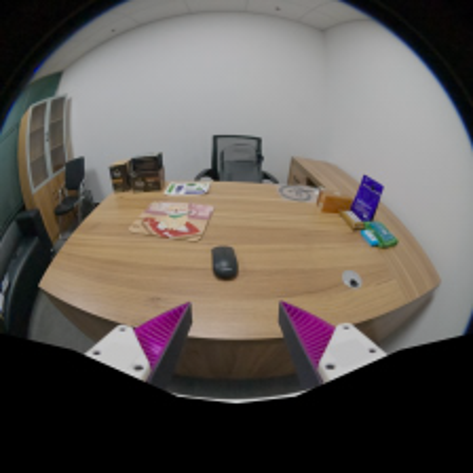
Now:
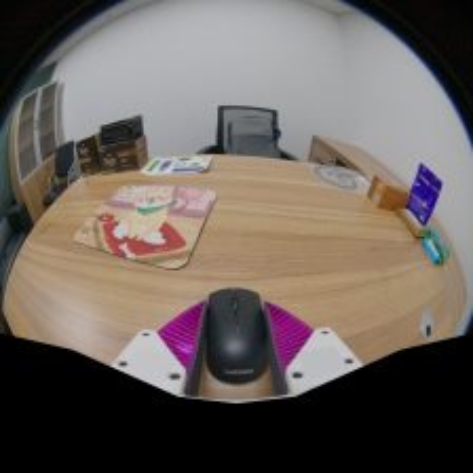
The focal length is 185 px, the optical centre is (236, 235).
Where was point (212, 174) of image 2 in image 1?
[210, 195]
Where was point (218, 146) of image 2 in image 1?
[213, 170]
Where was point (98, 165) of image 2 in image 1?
[128, 185]
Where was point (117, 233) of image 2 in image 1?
[160, 227]
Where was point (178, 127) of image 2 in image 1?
[179, 151]
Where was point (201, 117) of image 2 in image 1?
[198, 142]
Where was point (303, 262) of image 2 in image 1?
[256, 238]
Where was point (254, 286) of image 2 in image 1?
[232, 246]
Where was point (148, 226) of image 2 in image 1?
[178, 224]
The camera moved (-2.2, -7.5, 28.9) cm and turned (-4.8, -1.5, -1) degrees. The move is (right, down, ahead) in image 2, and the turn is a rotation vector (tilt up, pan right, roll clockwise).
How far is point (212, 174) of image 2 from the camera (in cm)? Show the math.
Match in image 1: (210, 195)
Lens distortion: small
Corrected for the turn = (210, 195) rotated by (4.8, 1.5, 1) degrees = (215, 178)
Disparity in y = 178 − 174 = 4 px, too small to triangulate
Depth by eye ≈ 45.3 cm
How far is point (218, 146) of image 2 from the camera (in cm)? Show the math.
Match in image 1: (213, 170)
Lens distortion: too large to triangulate
Depth by eye ≈ 115.4 cm
